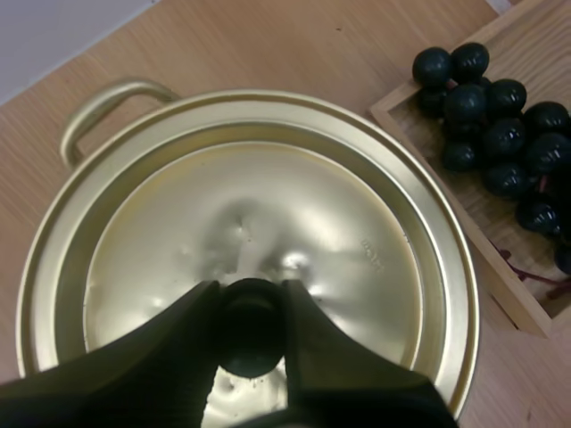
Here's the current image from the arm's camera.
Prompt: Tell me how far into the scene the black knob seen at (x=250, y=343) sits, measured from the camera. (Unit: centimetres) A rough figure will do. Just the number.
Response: 11

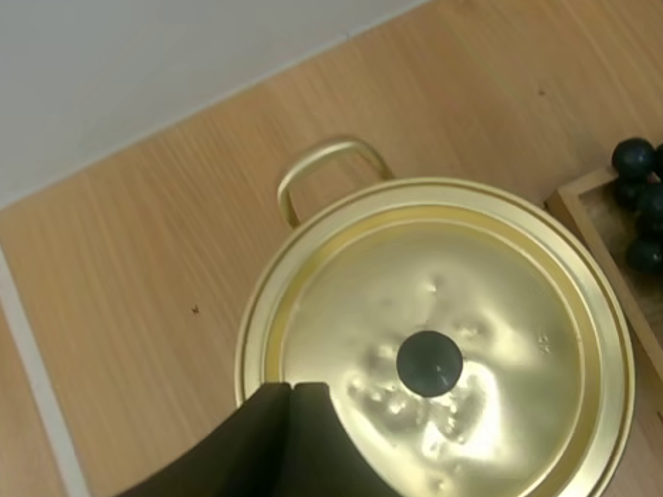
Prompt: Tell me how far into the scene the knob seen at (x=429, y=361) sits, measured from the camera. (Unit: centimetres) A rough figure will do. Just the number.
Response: 21

